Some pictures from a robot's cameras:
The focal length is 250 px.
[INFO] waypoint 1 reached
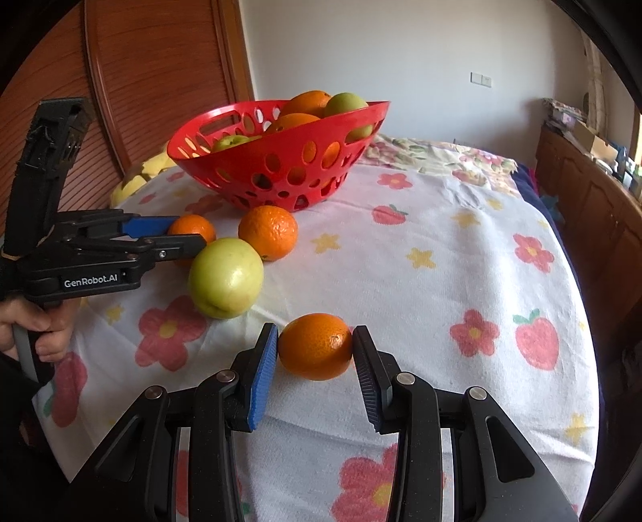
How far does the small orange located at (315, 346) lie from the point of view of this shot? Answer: 10.6 cm
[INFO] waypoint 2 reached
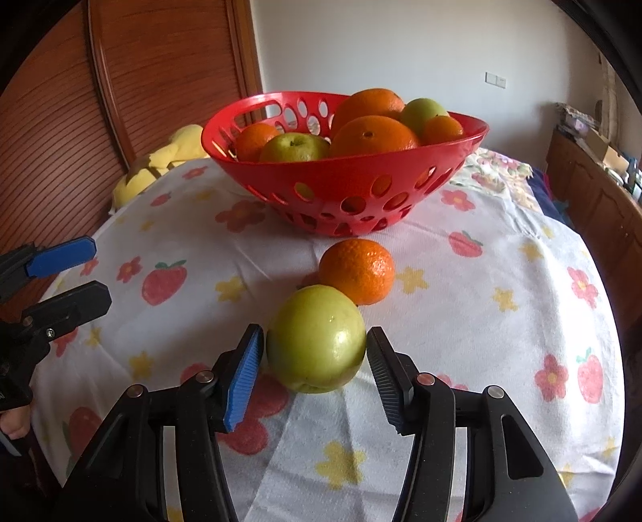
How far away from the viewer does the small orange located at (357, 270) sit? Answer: 13.0 cm
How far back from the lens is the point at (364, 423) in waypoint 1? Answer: 10.5 cm
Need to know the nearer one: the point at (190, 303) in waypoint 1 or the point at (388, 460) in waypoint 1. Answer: the point at (388, 460) in waypoint 1
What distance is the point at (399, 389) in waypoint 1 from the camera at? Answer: 7.1 cm
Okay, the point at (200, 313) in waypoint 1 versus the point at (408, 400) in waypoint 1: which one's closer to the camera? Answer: the point at (408, 400) in waypoint 1
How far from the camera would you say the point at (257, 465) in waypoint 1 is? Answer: 9.2 cm
